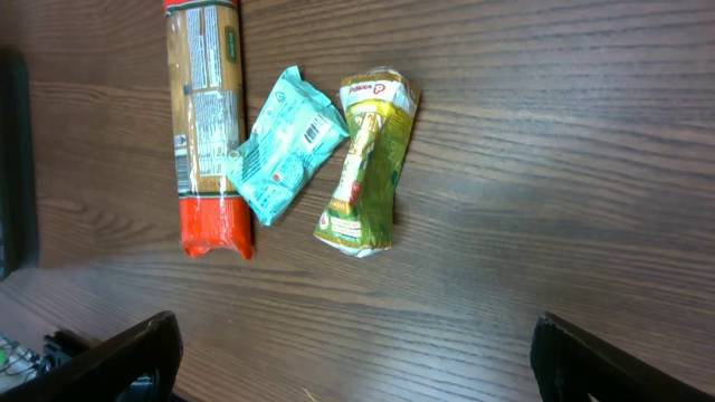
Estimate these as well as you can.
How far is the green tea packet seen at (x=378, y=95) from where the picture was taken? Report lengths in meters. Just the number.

0.255

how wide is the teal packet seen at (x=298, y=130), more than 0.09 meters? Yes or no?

No

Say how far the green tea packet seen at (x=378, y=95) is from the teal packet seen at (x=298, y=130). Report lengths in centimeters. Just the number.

8.6

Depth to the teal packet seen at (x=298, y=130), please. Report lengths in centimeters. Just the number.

31.1

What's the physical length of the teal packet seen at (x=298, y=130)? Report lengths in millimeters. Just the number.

113

